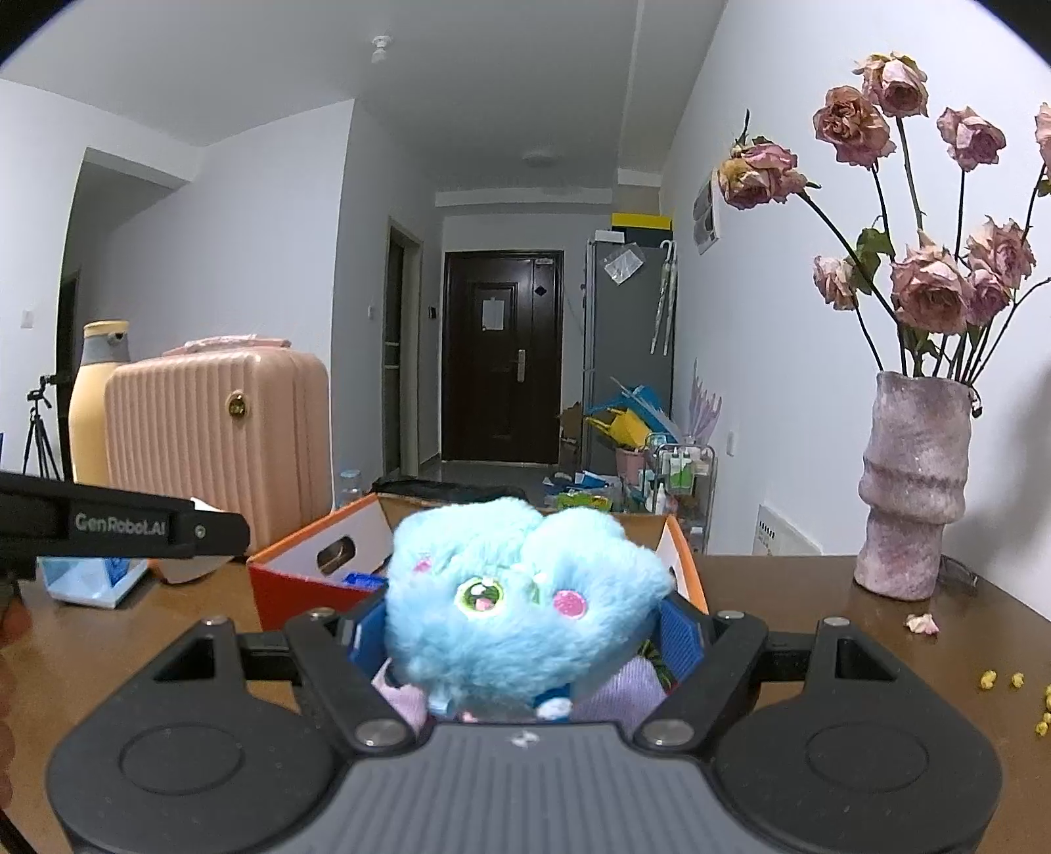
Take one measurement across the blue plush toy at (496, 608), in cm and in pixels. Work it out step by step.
True size ≈ 6.9 cm
Edge pixels: (384, 602), (655, 618)
Apparent size = √((655 - 384)² + (618 - 602)²) = 271 px
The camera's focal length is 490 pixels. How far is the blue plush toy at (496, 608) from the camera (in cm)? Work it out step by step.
Depth = focal length × true size / apparent size = 490 × 6.9 / 271 = 12.5 cm
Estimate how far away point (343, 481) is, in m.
2.872
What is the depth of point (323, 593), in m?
0.308
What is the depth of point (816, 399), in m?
1.056
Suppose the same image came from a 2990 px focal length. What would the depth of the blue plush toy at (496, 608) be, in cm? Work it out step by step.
Depth = focal length × true size / apparent size = 2990 × 6.9 / 271 = 76.1 cm
